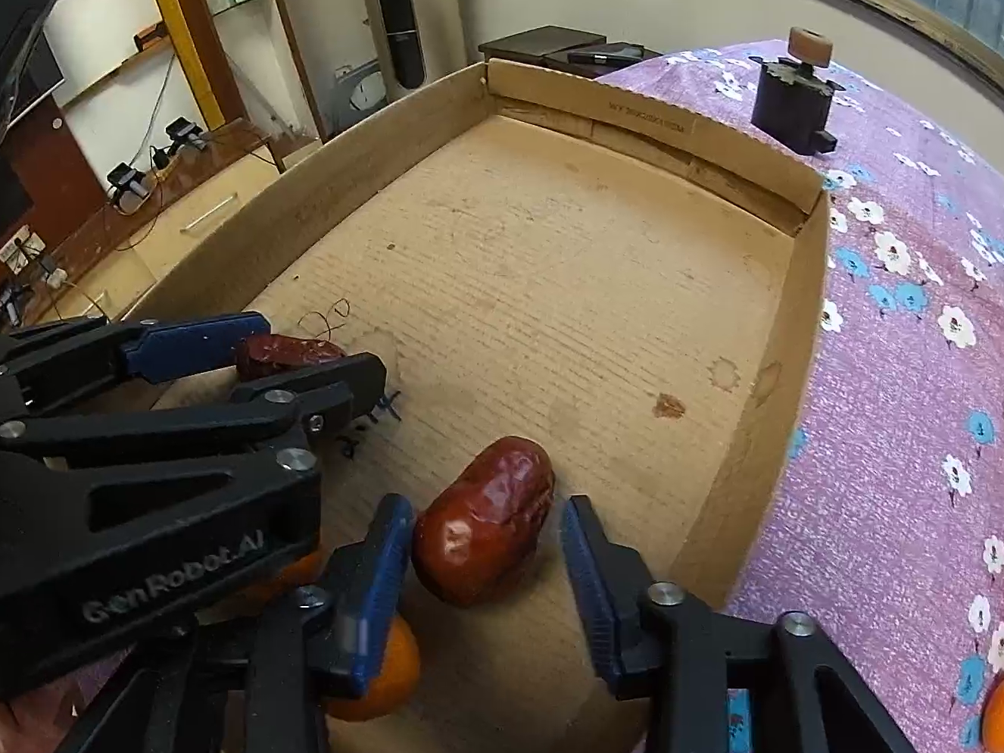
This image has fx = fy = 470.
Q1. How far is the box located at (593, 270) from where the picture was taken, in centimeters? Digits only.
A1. 17.9

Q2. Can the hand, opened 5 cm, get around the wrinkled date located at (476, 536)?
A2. yes

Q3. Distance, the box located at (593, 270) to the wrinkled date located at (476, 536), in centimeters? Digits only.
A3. 12.0

